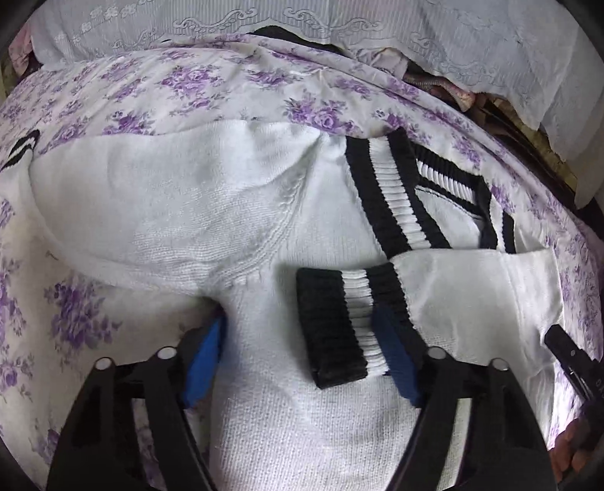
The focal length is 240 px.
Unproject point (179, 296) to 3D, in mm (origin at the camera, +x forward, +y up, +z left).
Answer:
(104, -25, 61)

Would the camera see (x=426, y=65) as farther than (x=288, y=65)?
Yes

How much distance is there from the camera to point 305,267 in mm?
125

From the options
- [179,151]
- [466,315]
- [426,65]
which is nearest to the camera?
[466,315]

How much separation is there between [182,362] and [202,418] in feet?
0.119

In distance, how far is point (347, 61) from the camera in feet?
0.777

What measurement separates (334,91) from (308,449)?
0.298 m

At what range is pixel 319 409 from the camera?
0.088 m

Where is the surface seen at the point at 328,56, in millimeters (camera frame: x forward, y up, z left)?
(240, 249, -35)

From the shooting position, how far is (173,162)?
14.5cm

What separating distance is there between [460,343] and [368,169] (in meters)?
0.146

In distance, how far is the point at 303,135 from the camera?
7.12 inches

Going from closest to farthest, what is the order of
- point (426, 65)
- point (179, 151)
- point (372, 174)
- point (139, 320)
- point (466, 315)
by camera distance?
point (139, 320) → point (466, 315) → point (179, 151) → point (372, 174) → point (426, 65)

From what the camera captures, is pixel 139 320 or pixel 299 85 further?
pixel 299 85

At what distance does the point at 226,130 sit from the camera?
168mm

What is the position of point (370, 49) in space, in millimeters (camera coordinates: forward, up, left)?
(292, 336, -118)

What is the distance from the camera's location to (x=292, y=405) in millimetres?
85

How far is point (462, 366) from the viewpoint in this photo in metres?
0.062

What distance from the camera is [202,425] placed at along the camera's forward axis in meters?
0.076

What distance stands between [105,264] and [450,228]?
25.2 cm

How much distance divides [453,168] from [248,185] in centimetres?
21.7

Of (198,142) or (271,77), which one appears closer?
(198,142)

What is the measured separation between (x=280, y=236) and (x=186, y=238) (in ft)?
0.174
